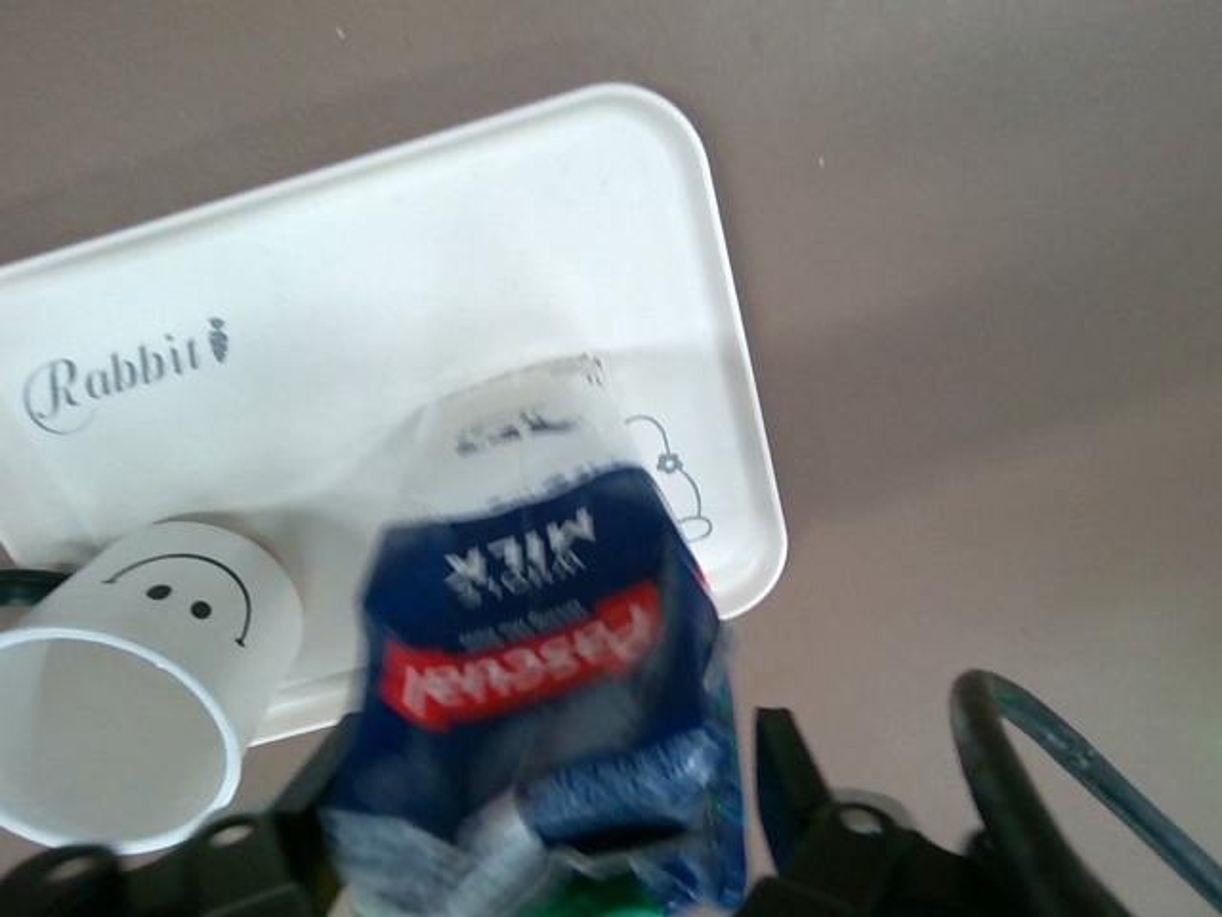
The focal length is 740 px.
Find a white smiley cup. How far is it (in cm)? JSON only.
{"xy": [128, 717], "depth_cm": 28.2}
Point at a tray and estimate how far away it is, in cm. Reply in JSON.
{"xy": [308, 306], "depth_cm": 27.6}
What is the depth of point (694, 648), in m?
0.123
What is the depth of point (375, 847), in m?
0.113
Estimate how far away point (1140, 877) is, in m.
0.431
